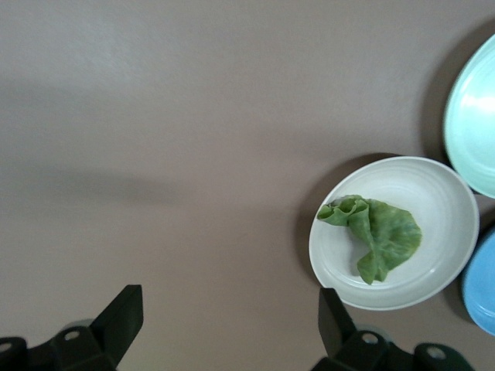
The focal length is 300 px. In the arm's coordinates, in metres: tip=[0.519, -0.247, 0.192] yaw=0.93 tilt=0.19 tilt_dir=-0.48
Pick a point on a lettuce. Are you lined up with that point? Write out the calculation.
Lettuce: at (375, 236)
Going straight down, the gripper lands at: (235, 197)
Offset right in the image ≈ 0.164 m
Offset up in the image ≈ -0.047 m
Image right, in the arm's axes = (cos(yaw), sin(yaw)) = (cos(0.93), sin(0.93)) = (0.598, 0.802)
Image up, in the arm's axes = (-sin(yaw), cos(yaw)) = (-0.802, 0.598)
Move = offset right · image right + offset up · image up = 0.164 · (0.598, 0.802) + (-0.047) · (-0.802, 0.598) = (0.136, 0.103) m
New position = tip + move = (0.519, -0.247) + (0.136, 0.103) = (0.655, -0.144) m
Length of the move = √(0.136² + 0.103²) = 0.171 m
Lined up (within 0.02 m)? 0.171 ≥ 0.02, so no
